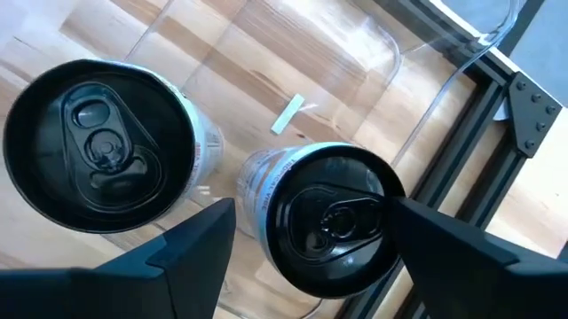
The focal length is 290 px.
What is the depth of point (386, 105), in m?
0.270
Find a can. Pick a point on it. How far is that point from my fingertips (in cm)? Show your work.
Where the fingertips would meet: pixel (318, 208), depth ≈ 10.9 cm
Can: pixel (113, 144), depth ≈ 8.9 cm
Ahead = object depth - fingertip depth = 8.9 - 10.9 = -2.0 cm
Right of the fingertips ≈ -6.6 cm
Down from the fingertips ≈ -2.3 cm
Straight-line distance = sqrt(ahead^2 + right^2 + down^2) = sqrt((-2.0)^2 + (-6.6)^2 + (-2.3)^2) = 7.3 cm
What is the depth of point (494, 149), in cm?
28.2
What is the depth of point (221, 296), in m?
0.254
